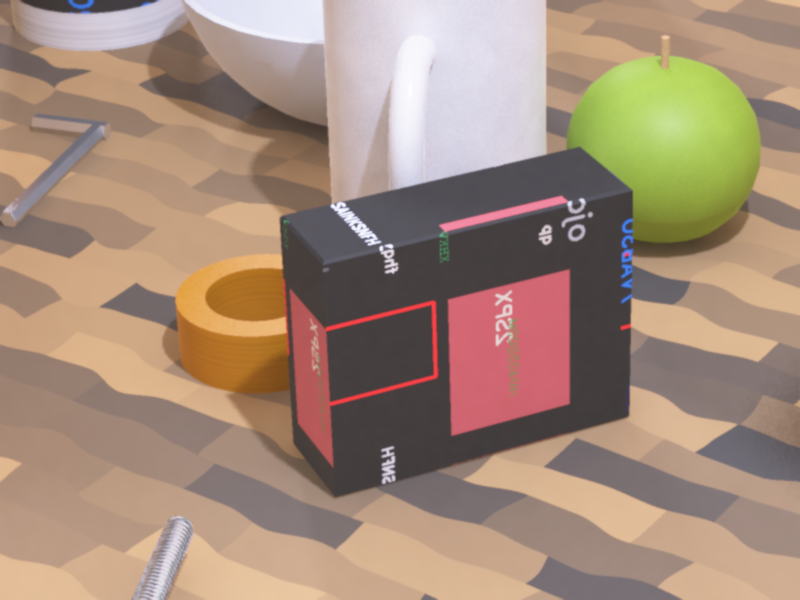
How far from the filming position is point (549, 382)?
0.684 meters

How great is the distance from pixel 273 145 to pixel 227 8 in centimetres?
6.7

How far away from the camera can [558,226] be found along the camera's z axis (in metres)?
0.662

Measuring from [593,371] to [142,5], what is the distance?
1.037 ft

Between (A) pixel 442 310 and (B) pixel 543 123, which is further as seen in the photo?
(B) pixel 543 123

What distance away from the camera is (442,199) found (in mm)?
664

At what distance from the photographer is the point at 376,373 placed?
2.160ft

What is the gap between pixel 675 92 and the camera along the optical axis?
76.2 cm

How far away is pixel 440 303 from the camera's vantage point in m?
0.657

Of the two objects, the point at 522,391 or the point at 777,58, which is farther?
the point at 777,58

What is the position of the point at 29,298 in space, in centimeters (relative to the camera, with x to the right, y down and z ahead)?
(-11.4, 0.0, 77.3)

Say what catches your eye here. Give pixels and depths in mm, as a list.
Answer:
- hex key (61, 164): 842 mm

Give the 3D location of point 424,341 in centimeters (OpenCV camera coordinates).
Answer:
(0.6, 1.1, 66.0)

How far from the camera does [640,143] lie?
0.758 m

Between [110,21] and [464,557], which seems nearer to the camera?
[464,557]

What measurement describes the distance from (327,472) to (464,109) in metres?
0.122

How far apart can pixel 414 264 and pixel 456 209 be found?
0.021 meters

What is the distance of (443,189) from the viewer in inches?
26.35
